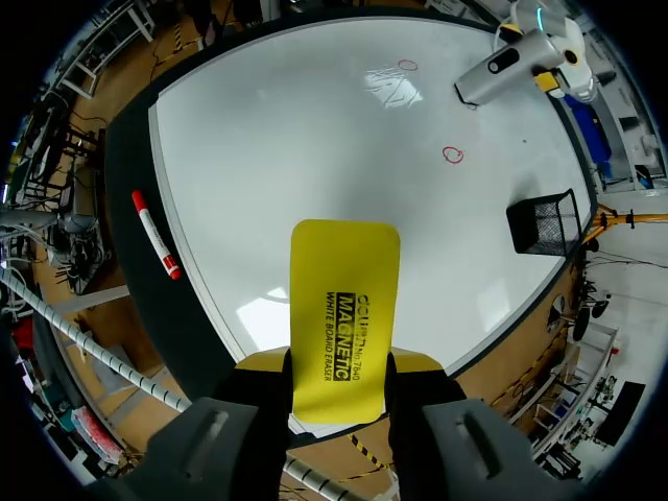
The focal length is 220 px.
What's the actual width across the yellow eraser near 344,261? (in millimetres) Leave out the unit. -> 46
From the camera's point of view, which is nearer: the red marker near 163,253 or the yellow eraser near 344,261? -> yellow eraser
